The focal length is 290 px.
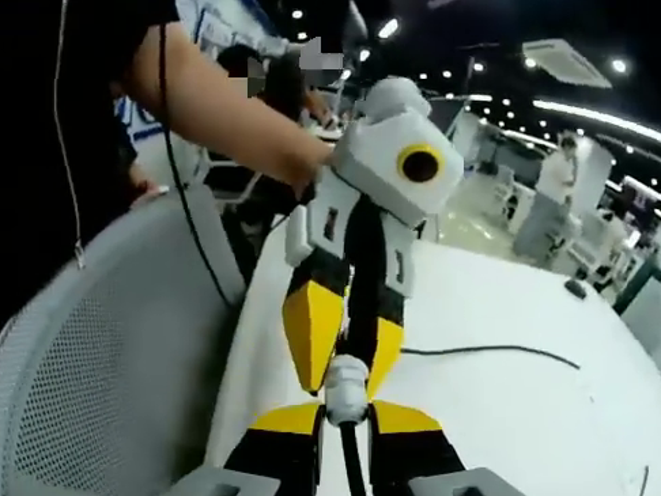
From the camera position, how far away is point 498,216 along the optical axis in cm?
422.6

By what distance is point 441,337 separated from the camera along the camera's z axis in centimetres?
41.5

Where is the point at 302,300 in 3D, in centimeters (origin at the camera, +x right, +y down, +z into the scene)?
(-1.3, 2.6, 13.7)

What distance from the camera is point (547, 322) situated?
53.1 centimetres

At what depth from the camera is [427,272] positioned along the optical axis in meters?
0.596

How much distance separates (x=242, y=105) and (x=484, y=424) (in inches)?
18.62

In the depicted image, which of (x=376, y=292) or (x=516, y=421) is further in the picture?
(x=516, y=421)

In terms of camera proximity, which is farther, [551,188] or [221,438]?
[551,188]

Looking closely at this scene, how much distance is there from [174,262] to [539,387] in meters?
0.560

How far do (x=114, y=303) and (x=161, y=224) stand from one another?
0.099 meters

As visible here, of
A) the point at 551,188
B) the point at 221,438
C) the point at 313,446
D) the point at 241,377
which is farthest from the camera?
the point at 551,188

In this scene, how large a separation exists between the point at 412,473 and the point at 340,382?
0.062m

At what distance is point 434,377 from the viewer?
0.339 metres

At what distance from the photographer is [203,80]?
25.1cm

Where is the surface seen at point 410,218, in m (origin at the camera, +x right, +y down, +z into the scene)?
(0.058, -0.022, 0.203)

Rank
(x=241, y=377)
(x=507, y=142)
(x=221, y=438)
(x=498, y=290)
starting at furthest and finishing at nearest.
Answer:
(x=507, y=142) > (x=498, y=290) > (x=241, y=377) > (x=221, y=438)

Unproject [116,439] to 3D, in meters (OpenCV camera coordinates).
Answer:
(-0.169, 0.147, 0.139)

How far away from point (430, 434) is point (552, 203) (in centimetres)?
393.2

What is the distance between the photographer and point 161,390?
211mm

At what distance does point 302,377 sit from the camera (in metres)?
0.123

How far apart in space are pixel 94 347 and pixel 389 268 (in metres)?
0.229

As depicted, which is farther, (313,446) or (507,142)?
(507,142)

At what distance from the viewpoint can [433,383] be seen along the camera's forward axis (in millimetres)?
327
